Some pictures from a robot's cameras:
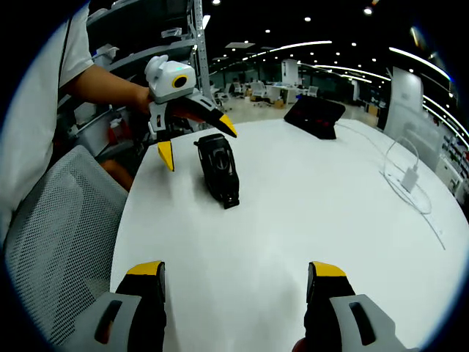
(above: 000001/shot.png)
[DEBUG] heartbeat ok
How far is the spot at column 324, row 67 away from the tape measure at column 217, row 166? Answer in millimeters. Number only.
6113
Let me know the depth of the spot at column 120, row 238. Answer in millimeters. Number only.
181
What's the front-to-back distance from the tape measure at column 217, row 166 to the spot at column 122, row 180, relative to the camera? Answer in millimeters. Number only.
566
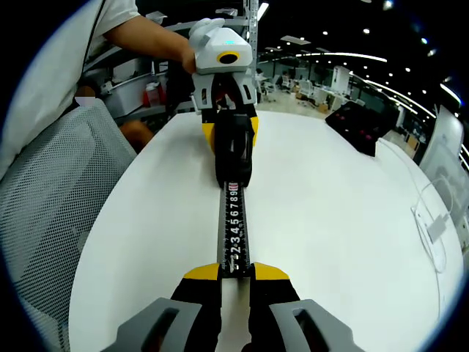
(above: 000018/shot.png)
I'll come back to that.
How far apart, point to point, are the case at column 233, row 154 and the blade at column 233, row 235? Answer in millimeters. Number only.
89
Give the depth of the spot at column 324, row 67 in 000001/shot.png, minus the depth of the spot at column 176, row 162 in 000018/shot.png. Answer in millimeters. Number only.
3311
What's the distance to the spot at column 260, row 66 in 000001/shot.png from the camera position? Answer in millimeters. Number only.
4235
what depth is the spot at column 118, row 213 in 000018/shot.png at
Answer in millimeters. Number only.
160
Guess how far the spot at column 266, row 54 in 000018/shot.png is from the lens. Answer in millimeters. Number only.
3727
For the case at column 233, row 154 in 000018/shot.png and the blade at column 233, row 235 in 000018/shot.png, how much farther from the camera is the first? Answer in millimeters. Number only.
35
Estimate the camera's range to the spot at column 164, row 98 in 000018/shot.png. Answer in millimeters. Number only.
913
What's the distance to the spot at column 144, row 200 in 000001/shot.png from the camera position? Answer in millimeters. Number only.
250
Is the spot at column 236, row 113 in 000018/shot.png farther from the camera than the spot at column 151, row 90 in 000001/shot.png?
Nope.
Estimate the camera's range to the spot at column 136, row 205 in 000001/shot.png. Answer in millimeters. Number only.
241
